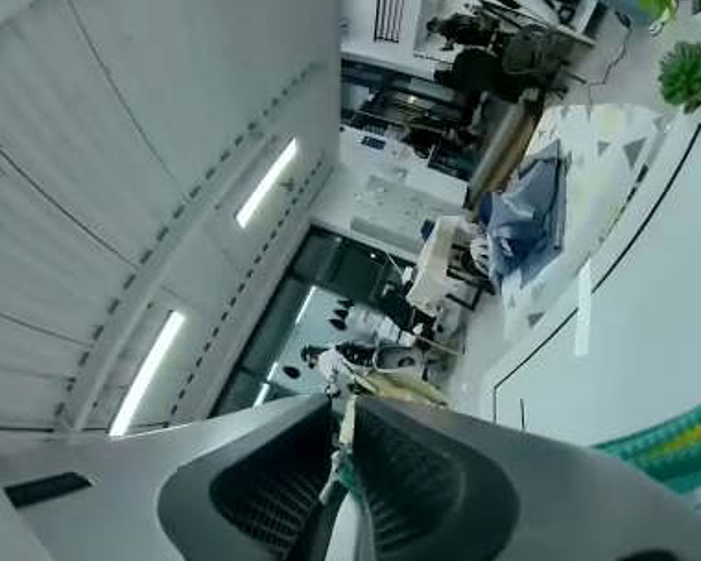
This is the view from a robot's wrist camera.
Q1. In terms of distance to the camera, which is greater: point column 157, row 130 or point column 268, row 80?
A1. point column 268, row 80

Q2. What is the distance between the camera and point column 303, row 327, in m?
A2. 3.9

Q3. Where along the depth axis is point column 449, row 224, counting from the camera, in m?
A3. 2.6

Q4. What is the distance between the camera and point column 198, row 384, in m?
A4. 3.3

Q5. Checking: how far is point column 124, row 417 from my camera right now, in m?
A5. 1.7

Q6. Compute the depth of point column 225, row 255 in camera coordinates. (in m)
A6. 3.1

